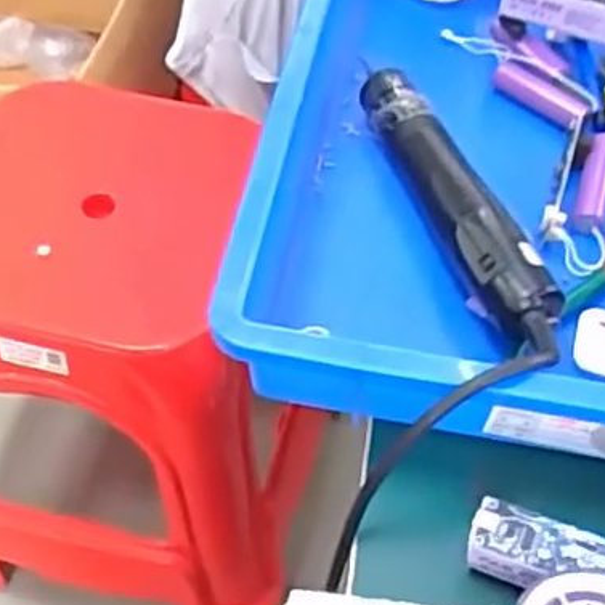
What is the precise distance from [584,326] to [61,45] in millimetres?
1393

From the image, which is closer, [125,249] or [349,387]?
[349,387]

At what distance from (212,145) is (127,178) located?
0.282 ft

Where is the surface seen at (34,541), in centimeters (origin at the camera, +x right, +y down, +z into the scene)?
(-29.5, 26.4, 108.1)

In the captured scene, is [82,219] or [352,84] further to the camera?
[82,219]

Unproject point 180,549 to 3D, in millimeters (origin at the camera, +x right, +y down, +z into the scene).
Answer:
(-132, 268, 1061)

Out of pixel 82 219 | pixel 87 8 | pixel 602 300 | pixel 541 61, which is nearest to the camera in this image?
pixel 602 300

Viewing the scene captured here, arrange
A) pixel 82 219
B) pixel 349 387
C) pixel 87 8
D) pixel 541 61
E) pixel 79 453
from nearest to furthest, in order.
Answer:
1. pixel 349 387
2. pixel 541 61
3. pixel 82 219
4. pixel 79 453
5. pixel 87 8

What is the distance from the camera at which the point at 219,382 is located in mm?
893

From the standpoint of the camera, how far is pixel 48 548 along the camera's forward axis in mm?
1078

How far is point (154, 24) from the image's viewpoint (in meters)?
1.638

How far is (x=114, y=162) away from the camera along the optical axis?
94.4 cm

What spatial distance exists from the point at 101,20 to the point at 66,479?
2.547 feet

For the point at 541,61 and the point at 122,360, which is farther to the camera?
the point at 122,360

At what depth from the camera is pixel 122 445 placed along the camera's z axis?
1500 mm

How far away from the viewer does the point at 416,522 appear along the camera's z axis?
472 millimetres

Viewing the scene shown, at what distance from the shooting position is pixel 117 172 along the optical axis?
0.936 meters

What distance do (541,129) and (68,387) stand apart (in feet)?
1.589

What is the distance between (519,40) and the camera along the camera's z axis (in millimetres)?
661

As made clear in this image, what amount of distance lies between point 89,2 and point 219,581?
3.393ft

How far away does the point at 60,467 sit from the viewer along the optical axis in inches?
60.06

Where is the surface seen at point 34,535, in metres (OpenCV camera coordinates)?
(-0.294, 0.255, 1.076)

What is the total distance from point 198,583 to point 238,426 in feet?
0.816
